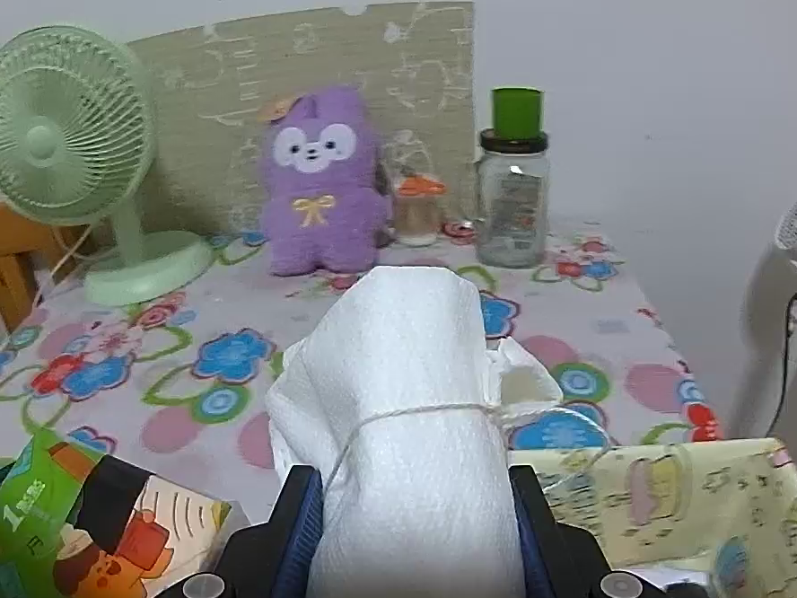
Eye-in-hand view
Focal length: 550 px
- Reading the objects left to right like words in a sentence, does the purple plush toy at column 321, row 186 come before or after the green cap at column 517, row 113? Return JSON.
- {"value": "before"}
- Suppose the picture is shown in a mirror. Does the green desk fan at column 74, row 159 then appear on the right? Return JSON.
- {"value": "yes"}
